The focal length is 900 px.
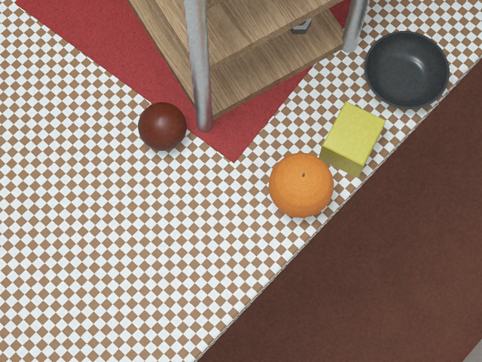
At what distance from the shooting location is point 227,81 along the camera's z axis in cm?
107.8

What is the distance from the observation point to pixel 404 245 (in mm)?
1810

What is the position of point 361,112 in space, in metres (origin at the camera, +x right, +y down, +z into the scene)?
(0.139, -0.078, 1.036)

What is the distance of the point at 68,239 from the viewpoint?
103.7 cm

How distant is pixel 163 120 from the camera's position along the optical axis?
1.020m

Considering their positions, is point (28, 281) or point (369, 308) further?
point (369, 308)

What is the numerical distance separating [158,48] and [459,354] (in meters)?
0.970

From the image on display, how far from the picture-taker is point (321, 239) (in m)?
1.813

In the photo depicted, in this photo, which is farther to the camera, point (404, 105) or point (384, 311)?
point (384, 311)

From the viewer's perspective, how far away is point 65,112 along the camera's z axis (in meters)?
1.085

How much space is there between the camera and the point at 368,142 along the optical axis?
3.362 feet

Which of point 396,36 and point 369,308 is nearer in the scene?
point 396,36

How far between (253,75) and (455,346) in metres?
0.899

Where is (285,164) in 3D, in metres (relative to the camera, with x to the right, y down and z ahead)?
(0.050, -0.019, 1.003)

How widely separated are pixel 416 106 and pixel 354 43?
108mm

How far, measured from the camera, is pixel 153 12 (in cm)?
110.5

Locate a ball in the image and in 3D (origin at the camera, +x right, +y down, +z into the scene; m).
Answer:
[162,126], at (-0.089, -0.062, 1.019)

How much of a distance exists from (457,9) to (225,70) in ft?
1.004
